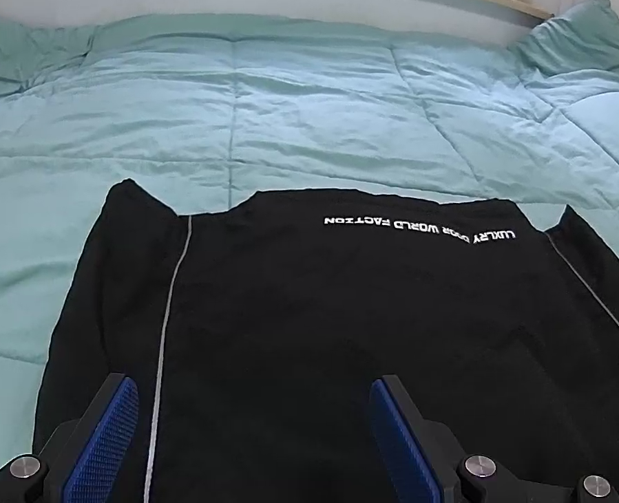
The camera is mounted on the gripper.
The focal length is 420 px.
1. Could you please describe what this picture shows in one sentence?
A black garment with white lettering and thin pale stripes lies upside down on a light teal quilt, with two blue-padded gripper fingers reaching in from the bottom of the view.
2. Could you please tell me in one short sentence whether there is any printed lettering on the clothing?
Yes, there is lettering printed on it.
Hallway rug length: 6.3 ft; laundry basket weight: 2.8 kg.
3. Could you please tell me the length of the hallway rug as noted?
6.3 ft
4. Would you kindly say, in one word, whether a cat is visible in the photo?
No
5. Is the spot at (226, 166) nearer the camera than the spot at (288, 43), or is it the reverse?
spot at (226, 166)
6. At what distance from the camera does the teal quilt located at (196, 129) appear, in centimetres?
62.1
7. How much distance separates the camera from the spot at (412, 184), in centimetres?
58.3
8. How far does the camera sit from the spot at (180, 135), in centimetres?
59.7
